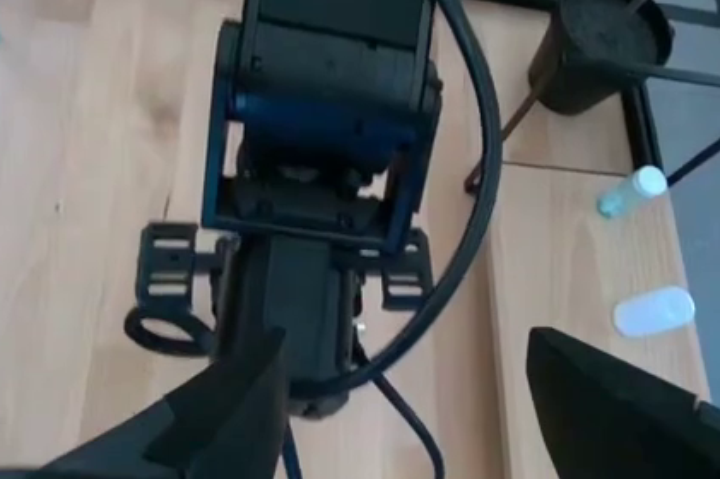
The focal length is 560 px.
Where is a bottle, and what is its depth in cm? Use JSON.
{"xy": [640, 187], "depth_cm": 46.5}
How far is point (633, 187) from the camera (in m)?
0.471
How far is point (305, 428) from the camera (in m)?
0.452
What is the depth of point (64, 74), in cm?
50.5
